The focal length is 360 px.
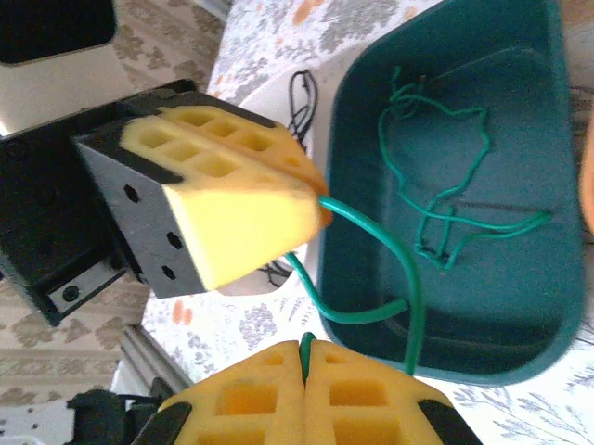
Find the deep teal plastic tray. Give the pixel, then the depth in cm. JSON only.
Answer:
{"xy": [548, 307], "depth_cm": 21.4}

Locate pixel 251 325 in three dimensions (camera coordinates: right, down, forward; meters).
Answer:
(-0.057, 0.123, 0.430)

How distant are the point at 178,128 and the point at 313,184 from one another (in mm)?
47

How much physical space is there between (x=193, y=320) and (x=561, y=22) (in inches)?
20.66

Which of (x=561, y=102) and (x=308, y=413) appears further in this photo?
(x=561, y=102)

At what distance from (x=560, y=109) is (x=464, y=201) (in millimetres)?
101

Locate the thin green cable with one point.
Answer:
[436,223]

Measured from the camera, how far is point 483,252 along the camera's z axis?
0.249 meters

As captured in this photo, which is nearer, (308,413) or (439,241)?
(308,413)

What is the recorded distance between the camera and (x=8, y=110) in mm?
113

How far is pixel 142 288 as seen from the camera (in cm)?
76.1

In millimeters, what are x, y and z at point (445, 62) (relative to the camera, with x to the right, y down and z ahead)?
(118, -129, 290)

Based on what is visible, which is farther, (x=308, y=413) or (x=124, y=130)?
(x=124, y=130)

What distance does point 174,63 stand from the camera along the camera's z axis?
0.759m

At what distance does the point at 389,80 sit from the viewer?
0.309 meters

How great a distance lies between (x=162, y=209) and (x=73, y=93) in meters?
0.066

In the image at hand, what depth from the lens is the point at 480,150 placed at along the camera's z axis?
267 millimetres

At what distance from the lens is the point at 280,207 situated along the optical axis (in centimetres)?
9.7

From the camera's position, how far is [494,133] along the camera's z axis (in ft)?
0.858
